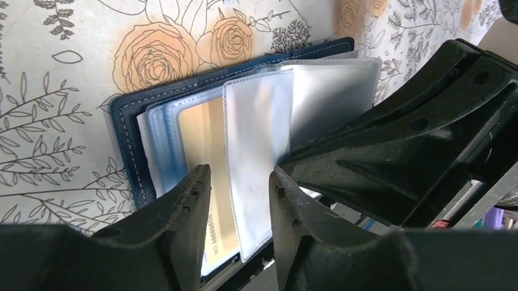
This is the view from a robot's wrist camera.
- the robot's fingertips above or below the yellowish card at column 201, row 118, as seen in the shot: below
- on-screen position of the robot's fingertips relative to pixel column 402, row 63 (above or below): below
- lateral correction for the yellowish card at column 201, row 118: left
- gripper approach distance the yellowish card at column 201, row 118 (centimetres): 1.9
